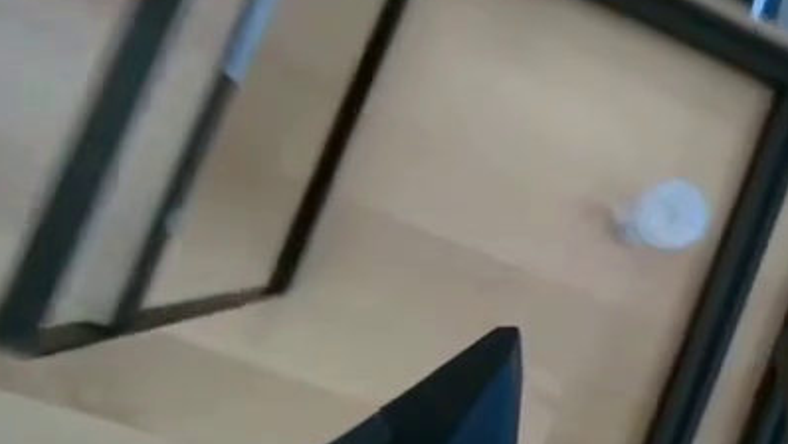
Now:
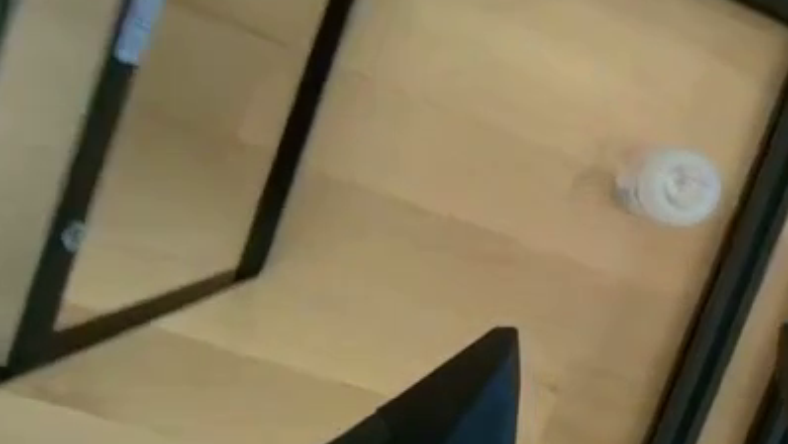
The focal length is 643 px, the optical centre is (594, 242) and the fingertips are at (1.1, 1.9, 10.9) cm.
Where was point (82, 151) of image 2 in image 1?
[191, 147]
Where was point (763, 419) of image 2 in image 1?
[748, 438]
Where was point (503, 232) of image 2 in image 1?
[509, 258]
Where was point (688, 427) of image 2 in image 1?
out of view
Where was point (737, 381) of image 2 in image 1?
[723, 401]
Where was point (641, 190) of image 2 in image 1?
[636, 223]
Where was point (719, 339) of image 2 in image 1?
[706, 360]
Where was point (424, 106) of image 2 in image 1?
[443, 144]
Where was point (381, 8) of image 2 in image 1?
[412, 58]
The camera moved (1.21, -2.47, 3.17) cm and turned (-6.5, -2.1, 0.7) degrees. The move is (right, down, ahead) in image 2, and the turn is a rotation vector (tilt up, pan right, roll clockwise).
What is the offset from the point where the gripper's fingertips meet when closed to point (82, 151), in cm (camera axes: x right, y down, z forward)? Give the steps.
Match in image 1: (191, 147)
Lens distortion: small
With the camera's turn undone = (191, 147) rotated by (6.5, 2.1, -0.7) degrees = (213, 79)
Disparity in x = 213 − 82 = 131 px
Pixels from centre = 213 − 594 = -381 px
Depth = (focal length × move right − pixels from centre × move ahead) ÷ disparity = (643 × 1.21 − (-381) × 3.17) ÷ 131 = (778.03 − (-1207.77)) ÷ 131 = 1985.8 ÷ 131 = 15.2 cm
Right of the camera ≈ -12.3 cm
Down from the camera ≈ -2.2 cm
From the fingertips = (right, down, depth) − fingertips = (-12.3, -2.2, 15.2) − (1.1, 1.9, 10.9) = (-13.4, -4.1, 4.3) cm
Between the fingers? no
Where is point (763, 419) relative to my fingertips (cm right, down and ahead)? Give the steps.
Match in image 1: (748, 438)
Lens distortion: small
With the camera's turn undone = (748, 438) rotated by (6.5, 2.1, -0.7) degrees = (770, 360)
Disparity in y = 360 − 419 = -59 px
Pixels from centre = 360 − 242 = 118 px
Depth = (focal length × move down − pixels from centre × move ahead) ÷ disparity = (643 × (-2.47) − 118 × 3.17) ÷ (-59) = (-1588.21 − 374.06) ÷ (-59) = -1962.27 ÷ (-59) = 33.3 cm
Right of the camera = (x − centre x) × depth ÷ focal length = (763 − 594) × 33.3 ÷ 643 = 8.8 cm
Down from the camera = (y − centre y) × depth ÷ focal length = (419 − 242) × 33.3 ÷ 643 = 9.2 cm
From the fingertips = (right, down, depth) − fingertips = (8.8, 9.2, 33.3) − (1.1, 1.9, 10.9) = (7.7, 7.3, 22.4) cm
Between the fingers? no
